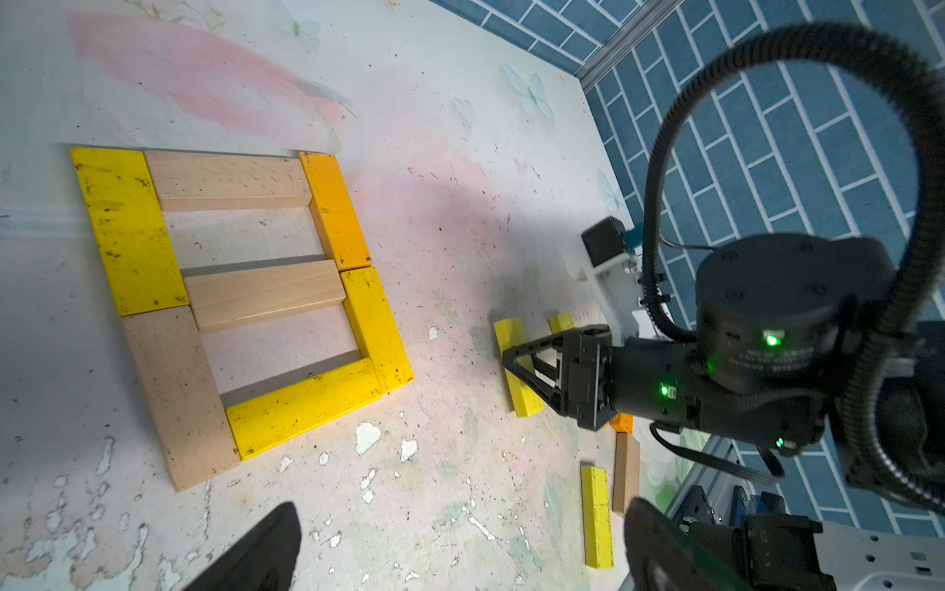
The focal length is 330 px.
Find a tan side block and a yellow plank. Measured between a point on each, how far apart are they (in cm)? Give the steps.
Tan side block: at (175, 378), depth ≈ 17.5 cm
Yellow plank: at (136, 249), depth ≈ 18.0 cm
Gap across the image ≈ 7.0 cm
Depth gap = 18.0 - 17.5 = 0.5 cm
Total distance = sqrt(gap across the image^2 + depth gap^2) = sqrt(7.0^2 + 0.5^2) = 7.0 cm
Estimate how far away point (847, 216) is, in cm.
49.2
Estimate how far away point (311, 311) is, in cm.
24.0
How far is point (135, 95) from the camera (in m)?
0.210
